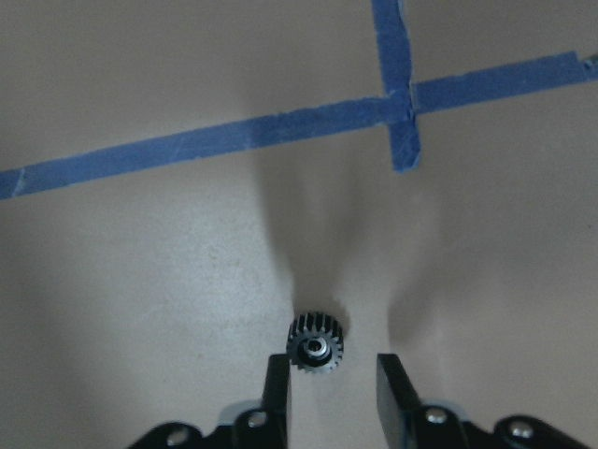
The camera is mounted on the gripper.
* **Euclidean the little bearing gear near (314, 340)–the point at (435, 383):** 5 cm.
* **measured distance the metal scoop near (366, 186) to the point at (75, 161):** Can't see any metal scoop.
